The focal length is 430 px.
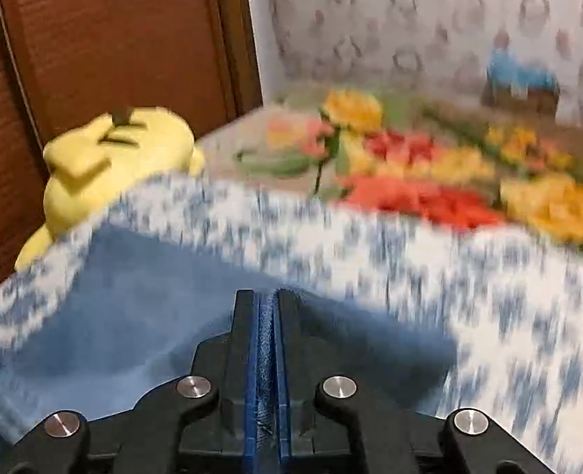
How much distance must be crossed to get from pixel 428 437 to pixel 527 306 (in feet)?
0.883

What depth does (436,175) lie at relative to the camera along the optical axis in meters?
0.933

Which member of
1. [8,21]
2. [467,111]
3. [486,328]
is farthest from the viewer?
[467,111]

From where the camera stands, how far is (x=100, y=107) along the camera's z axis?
978mm

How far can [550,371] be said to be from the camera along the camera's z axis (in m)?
0.246

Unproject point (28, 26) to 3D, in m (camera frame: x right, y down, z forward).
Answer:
(-0.573, -0.450, 0.725)

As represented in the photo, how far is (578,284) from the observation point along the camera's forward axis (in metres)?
0.299

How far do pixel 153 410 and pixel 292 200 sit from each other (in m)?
0.379

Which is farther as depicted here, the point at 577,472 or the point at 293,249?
the point at 293,249

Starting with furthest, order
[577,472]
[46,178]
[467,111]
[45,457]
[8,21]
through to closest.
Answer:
1. [467,111]
2. [46,178]
3. [8,21]
4. [577,472]
5. [45,457]

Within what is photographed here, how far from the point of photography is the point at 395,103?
1.276m

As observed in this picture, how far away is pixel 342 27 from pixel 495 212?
4.617ft

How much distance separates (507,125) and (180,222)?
106.1 centimetres

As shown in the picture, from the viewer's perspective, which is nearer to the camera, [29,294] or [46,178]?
[29,294]

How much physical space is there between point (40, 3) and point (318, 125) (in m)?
0.787

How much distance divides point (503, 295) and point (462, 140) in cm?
85.9

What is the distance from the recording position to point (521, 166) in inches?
37.22

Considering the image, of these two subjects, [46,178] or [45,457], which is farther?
[46,178]

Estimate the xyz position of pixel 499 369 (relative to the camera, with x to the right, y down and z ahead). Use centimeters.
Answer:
(14.1, 9.2, 25.7)

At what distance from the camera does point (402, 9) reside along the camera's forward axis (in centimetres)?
168.8

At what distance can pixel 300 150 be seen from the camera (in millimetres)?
1049

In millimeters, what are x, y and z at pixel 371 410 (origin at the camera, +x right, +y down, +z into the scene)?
(15, 33, 76)

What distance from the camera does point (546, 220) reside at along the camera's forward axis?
781 millimetres
